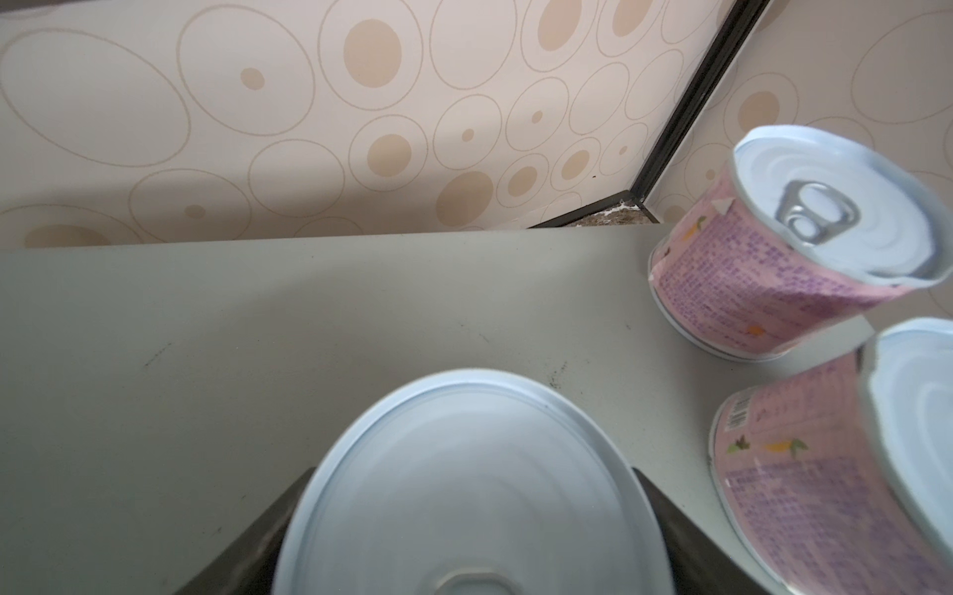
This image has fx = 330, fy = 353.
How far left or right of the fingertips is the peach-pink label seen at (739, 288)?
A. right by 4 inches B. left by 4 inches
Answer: A. right by 4 inches
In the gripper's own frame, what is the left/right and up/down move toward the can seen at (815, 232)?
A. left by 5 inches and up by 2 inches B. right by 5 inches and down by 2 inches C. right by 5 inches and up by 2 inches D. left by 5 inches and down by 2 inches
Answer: C. right by 5 inches and up by 2 inches
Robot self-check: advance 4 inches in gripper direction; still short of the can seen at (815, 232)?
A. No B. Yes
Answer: A. No
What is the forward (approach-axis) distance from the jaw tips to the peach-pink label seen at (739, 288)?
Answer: 2 inches.
